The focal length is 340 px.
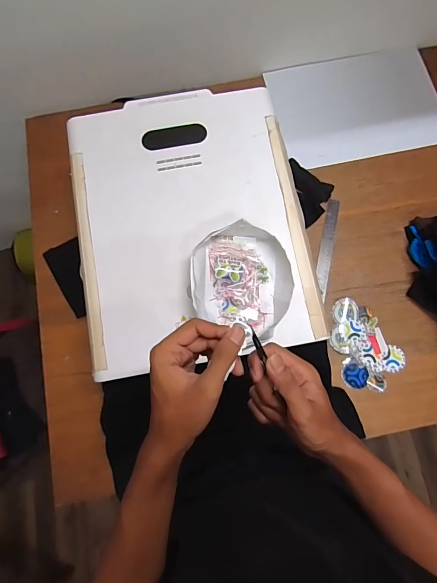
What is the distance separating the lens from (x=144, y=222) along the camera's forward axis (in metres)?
0.620

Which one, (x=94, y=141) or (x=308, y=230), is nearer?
(x=94, y=141)

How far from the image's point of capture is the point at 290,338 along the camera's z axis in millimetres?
567

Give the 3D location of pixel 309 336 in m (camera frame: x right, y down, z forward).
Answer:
(0.153, 0.075, 0.572)

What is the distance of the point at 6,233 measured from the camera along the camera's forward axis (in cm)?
186.7

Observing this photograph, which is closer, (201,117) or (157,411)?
(157,411)

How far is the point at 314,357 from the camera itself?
65.6cm

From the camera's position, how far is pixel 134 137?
652 mm

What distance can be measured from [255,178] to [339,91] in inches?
19.30

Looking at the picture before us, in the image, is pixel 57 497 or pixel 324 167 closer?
pixel 57 497

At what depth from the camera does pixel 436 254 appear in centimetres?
69.9

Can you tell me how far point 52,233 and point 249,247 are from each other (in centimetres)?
48.4

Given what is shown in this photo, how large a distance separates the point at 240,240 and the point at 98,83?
0.871 metres

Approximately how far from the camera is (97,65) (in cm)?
106.3

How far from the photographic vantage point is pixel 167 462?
12.26 inches

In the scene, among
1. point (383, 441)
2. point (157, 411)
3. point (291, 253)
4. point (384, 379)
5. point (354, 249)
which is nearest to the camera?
point (157, 411)

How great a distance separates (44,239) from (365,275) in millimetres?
731

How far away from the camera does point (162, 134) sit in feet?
2.147

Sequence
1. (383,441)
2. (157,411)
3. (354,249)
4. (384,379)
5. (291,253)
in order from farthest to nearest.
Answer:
(383,441)
(354,249)
(384,379)
(291,253)
(157,411)

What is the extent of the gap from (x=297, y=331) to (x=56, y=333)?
50.5cm

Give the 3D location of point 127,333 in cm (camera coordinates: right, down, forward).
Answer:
(-15.4, 7.1, 57.8)

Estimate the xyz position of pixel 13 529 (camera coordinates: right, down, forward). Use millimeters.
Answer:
(-795, 924, 1322)

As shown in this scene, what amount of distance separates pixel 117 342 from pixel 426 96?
0.935 metres
